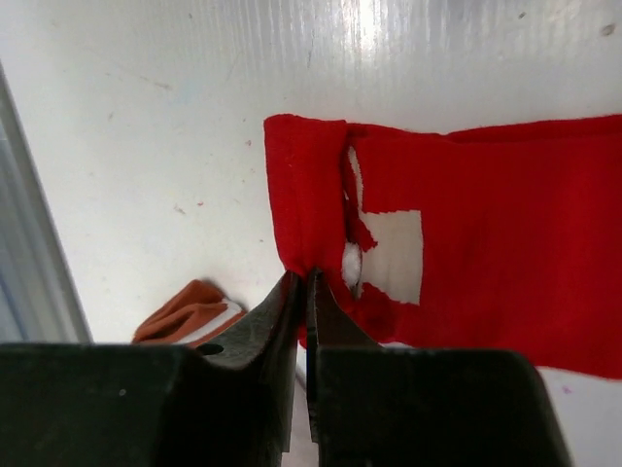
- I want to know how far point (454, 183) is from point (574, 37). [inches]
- around 2.1 in
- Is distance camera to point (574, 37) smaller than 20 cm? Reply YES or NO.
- YES
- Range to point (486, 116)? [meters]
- around 0.124 m
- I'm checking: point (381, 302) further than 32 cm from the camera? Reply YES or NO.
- NO
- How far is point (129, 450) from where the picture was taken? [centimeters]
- around 2.9 cm
